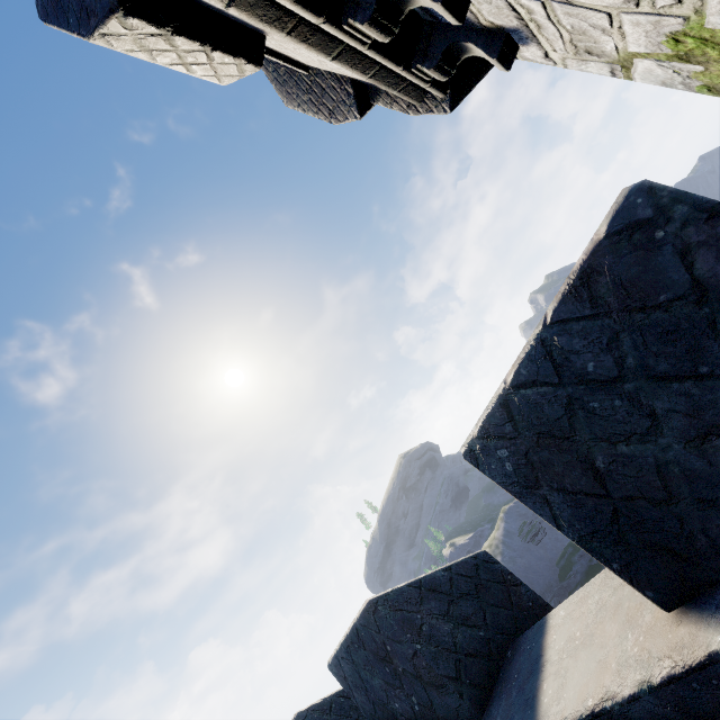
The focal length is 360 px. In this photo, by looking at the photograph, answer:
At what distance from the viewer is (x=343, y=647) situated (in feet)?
10.2

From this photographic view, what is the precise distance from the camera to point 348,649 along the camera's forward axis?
307 centimetres

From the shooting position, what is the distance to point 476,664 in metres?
2.59

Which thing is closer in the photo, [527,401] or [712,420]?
[712,420]

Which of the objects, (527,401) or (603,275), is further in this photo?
(527,401)

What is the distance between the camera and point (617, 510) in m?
1.44

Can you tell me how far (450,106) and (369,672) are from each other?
573cm

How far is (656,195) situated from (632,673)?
1.75 meters

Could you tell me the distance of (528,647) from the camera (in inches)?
95.5

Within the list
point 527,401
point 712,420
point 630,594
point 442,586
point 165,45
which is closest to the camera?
point 712,420

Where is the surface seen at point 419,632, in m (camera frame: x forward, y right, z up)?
(2.65, 0.43, -2.01)

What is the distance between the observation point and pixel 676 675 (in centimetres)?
121

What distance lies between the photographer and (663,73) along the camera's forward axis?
8.77 feet

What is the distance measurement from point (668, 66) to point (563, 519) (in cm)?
319

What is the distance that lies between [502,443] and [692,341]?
2.62 feet

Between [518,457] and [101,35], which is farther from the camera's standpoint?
[101,35]

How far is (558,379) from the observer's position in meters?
1.45

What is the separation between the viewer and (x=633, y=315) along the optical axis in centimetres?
124

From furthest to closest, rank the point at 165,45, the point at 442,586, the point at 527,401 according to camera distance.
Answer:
1. the point at 165,45
2. the point at 442,586
3. the point at 527,401

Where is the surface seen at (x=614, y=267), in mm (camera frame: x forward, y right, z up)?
(1240, 878, 320)

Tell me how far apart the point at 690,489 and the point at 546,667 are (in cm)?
148

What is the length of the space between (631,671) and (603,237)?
1.65 m

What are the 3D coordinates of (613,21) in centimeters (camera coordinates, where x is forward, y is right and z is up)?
(219, 154, 205)
